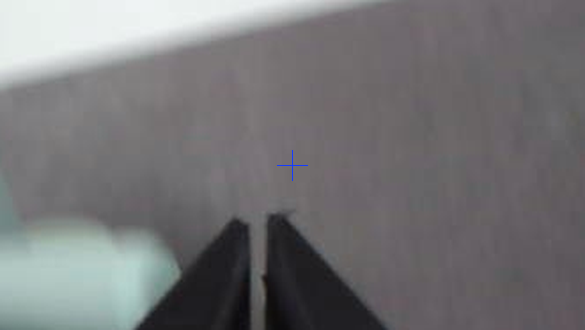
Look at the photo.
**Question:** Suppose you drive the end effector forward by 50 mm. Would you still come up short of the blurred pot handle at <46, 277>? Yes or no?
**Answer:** yes

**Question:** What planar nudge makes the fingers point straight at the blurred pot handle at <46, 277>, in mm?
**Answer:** left: 67 mm, down: 88 mm

